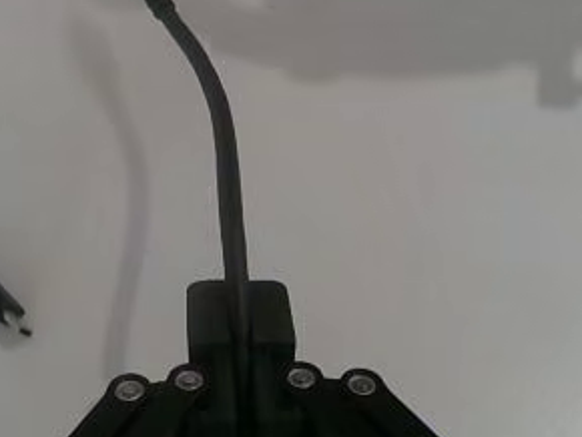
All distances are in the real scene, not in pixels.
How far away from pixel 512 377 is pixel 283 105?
0.325ft

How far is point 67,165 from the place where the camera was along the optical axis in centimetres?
22.5

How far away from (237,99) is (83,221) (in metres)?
0.059

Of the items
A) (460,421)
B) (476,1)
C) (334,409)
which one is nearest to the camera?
(334,409)

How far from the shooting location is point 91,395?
0.188m

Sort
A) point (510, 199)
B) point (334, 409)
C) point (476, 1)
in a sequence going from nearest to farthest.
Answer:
point (334, 409), point (510, 199), point (476, 1)

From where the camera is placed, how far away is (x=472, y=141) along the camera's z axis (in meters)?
0.227

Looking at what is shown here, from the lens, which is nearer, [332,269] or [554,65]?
[332,269]

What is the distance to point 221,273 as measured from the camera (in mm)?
207

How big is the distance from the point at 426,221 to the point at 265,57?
0.073 metres

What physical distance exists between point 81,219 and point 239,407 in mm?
89

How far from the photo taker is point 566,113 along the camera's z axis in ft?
0.759

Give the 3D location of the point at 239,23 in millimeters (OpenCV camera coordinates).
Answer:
(-17, -63, 253)

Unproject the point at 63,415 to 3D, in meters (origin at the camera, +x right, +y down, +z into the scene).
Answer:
(-0.055, 0.047, 0.185)

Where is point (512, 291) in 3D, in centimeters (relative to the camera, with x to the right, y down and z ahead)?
(5.5, 1.8, 20.5)

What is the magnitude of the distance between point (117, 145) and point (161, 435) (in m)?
0.112

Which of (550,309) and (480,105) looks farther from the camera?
(480,105)

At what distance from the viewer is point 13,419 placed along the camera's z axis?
18.4cm

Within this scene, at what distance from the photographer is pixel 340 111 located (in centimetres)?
23.4

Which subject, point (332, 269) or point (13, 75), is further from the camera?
point (13, 75)

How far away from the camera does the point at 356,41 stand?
9.74 inches

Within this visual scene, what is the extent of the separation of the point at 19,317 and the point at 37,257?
1.8 cm

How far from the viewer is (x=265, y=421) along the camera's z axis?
14.8 cm
